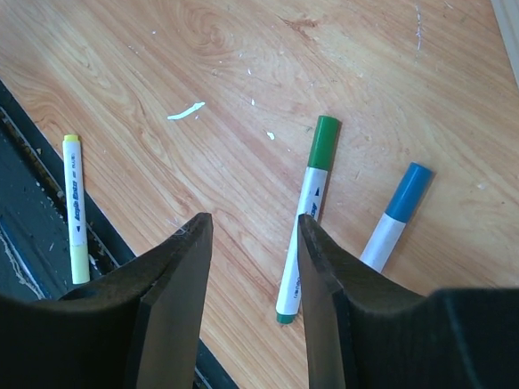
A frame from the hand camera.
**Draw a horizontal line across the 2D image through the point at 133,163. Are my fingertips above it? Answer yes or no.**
No.

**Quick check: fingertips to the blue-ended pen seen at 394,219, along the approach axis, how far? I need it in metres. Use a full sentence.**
Along the gripper's pointing direction, the blue-ended pen seen at 394,219 lies ahead of the fingertips by 0.027 m.

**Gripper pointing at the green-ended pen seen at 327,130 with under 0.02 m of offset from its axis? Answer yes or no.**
no

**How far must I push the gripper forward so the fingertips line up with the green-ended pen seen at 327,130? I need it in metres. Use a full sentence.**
To be level with the green-ended pen seen at 327,130, the gripper must still advance 0.078 m.

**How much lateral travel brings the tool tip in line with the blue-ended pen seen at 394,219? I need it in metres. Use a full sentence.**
The lateral move that lines the hand up with the blue-ended pen seen at 394,219 is 0.070 m to the right.

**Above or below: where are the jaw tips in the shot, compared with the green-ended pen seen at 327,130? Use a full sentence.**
The jaw tips appear below the green-ended pen seen at 327,130 in the shot.

